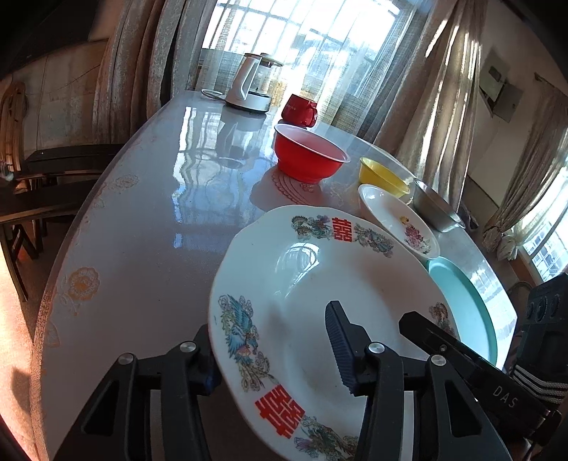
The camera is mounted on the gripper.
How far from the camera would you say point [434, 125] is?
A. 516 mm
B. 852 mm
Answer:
B.
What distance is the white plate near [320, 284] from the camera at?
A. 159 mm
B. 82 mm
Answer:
A.
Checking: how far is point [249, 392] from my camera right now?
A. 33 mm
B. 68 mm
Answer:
B.
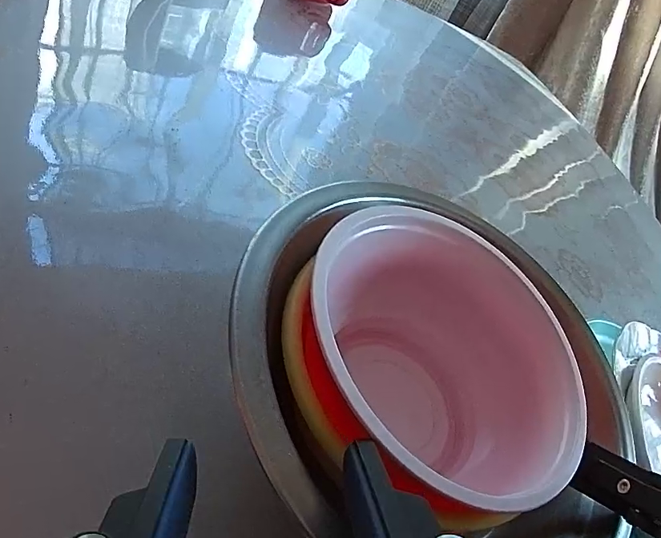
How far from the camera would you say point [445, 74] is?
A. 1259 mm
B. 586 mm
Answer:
B.
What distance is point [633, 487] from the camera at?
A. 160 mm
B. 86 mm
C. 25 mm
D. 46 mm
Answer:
A.
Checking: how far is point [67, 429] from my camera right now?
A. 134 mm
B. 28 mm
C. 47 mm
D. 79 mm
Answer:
A.
